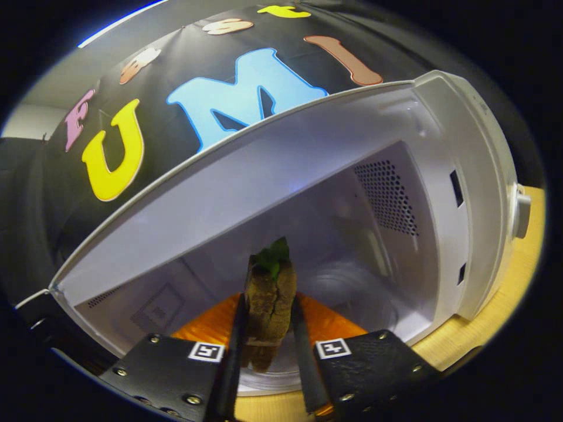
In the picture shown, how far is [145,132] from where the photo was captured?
0.373 metres

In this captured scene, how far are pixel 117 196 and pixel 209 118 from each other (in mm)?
351

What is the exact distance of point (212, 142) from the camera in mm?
381

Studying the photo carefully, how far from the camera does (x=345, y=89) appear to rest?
0.376 metres

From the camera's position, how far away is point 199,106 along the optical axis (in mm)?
367

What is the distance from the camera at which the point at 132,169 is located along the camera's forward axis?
0.383 m

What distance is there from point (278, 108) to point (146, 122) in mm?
354

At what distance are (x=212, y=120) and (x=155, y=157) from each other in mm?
174

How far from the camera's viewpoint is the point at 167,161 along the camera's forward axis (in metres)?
0.385

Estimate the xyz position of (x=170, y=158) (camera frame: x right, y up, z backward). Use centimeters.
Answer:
(-25.7, 14.6, -38.4)

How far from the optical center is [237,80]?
1.181ft

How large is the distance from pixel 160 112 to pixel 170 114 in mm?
42

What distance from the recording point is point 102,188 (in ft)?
1.254

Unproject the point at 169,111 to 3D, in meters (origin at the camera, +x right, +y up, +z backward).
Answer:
(-0.278, 0.301, -0.368)

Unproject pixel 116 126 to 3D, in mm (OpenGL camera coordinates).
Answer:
(-497, 311, -367)

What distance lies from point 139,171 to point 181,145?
143 millimetres

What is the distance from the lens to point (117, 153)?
376 millimetres

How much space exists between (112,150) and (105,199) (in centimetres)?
17.2
